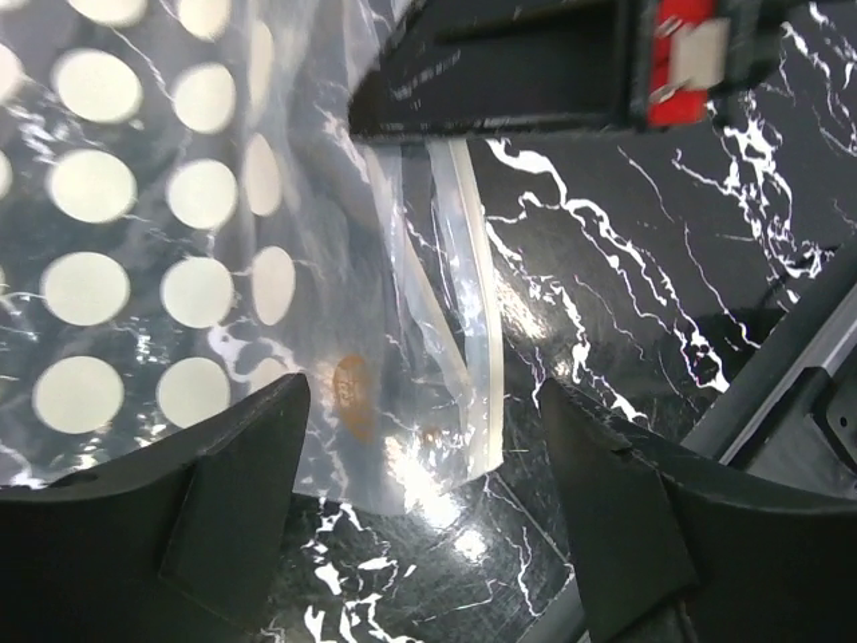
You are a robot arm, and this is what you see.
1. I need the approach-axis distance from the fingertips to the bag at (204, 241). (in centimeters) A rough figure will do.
9
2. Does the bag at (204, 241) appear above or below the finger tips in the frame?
above
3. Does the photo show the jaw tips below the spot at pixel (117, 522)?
no
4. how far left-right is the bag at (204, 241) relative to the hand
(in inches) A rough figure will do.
left by 4
